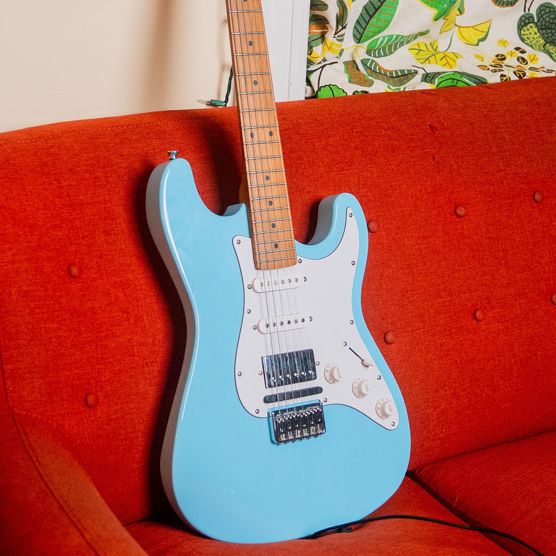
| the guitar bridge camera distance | 1.52 metres |
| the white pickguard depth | 1.56 metres |
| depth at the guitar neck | 1.60 metres |
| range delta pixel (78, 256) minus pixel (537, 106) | -0.39 metres |
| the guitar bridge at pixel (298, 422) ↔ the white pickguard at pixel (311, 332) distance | 0.11 metres |
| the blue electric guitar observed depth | 1.54 metres |
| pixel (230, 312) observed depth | 1.51 metres |
